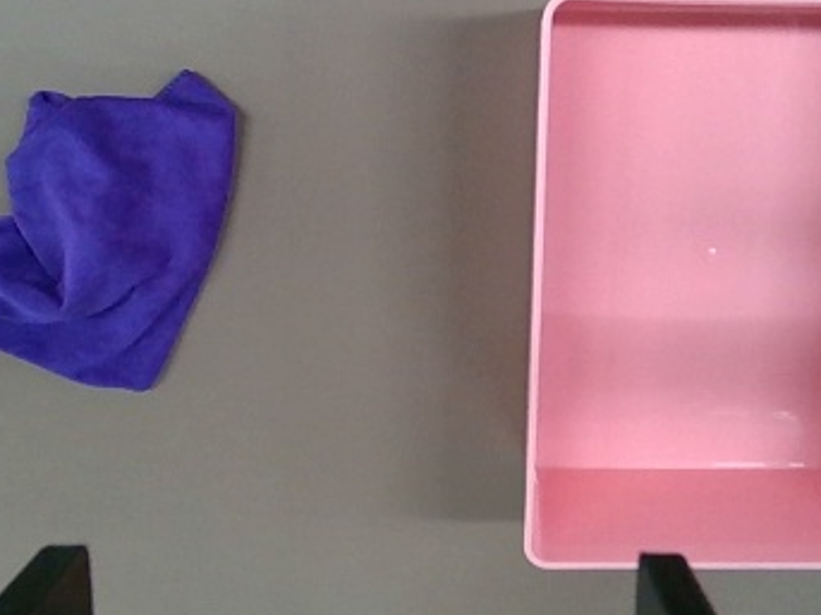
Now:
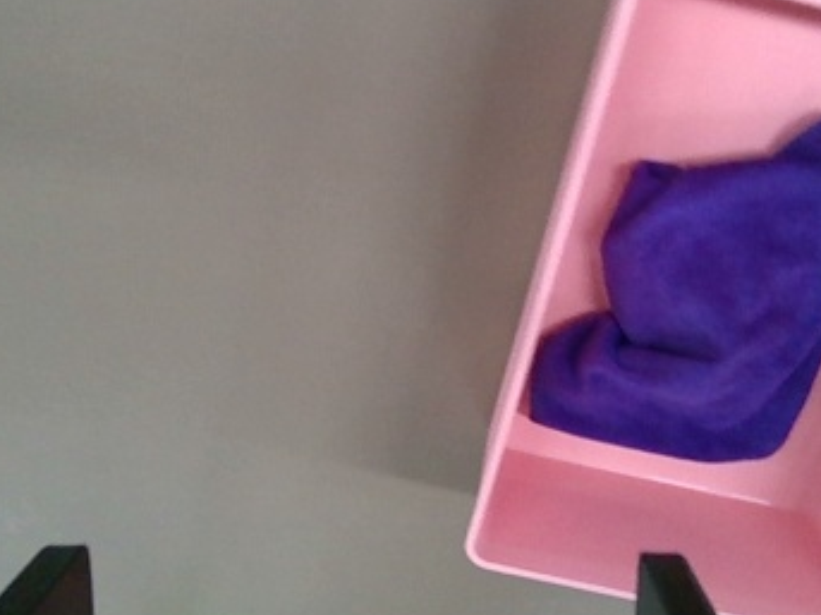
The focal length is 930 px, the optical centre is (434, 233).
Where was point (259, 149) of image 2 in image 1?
[268, 241]
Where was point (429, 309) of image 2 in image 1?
[446, 353]
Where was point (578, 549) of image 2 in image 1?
[627, 537]
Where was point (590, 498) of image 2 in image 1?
[630, 495]
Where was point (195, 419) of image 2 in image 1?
[256, 505]
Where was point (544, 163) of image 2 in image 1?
[516, 199]
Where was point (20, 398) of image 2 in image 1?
[94, 520]
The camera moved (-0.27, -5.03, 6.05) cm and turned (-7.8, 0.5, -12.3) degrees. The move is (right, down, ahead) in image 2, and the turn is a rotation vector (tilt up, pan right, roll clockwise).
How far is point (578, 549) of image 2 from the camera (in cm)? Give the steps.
In image 1: (627, 537)
Lens distortion: small
With the camera's turn undone = (627, 537) rotated by (7.8, -0.5, 12.3) degrees = (558, 434)
Parallax in y = 434 − 549 = -115 px
Pixels from centre = 434 − 233 = 201 px
Depth = (focal length × move down − pixels from centre × move ahead) / parallax = (930 × (-5.03) − 201 × 6.05) / (-115) = (-4677.9 − 1216.05) / (-115) = -5893.95 / (-115) = 51.3 cm
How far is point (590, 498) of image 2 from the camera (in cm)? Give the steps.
In image 1: (630, 495)
Lens distortion: small
With the camera's turn undone = (630, 495) rotated by (7.8, -0.5, 12.3) degrees = (571, 397)
Parallax in y = 397 − 498 = -101 px
Pixels from centre = 397 − 233 = 164 px
Depth = (focal length × move down − pixels from centre × move ahead) / parallax = (930 × (-5.03) − 164 × 6.05) / (-101) = (-4677.9 − 992.2) / (-101) = -5670.1 / (-101) = 56.1 cm
